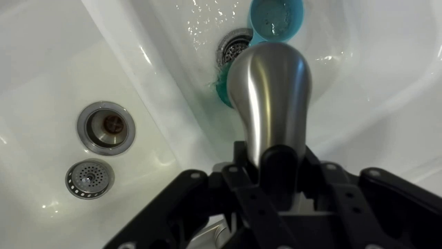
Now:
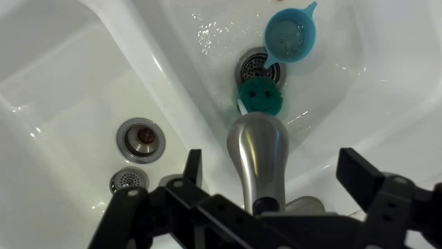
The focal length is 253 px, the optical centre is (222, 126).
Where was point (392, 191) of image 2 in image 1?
on the gripper
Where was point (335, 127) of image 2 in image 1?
[324, 112]
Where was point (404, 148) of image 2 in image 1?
[400, 129]
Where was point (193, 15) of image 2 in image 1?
out of view
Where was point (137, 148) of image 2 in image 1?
[102, 138]
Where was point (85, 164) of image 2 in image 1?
[37, 155]
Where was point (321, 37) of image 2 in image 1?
[308, 21]
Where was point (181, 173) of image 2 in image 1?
[152, 167]
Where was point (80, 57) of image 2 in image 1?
[36, 26]
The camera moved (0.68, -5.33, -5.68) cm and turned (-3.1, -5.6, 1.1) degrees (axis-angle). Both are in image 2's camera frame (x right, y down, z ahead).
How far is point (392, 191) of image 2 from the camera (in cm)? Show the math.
Same point in image 1: it moves with the camera, so can't triangulate
Estimated depth ≈ 10.7 cm
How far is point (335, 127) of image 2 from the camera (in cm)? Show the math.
Same point in image 1: (324, 112)
Lens distortion: small
With the camera's turn undone = (324, 112) rotated by (3.1, 5.6, -1.1) degrees = (354, 95)
Parallax in y = 95 − 127 = -32 px
Pixels from centre = 95 − 126 = -31 px
Depth = (focal length × move down − pixels from centre × move ahead) / parallax = (253 × (-5.33) − (-31) × (-5.68)) / (-32) = (-1348.49 − 176.08) / (-32) = -1524.57 / (-32) = 47.6 cm
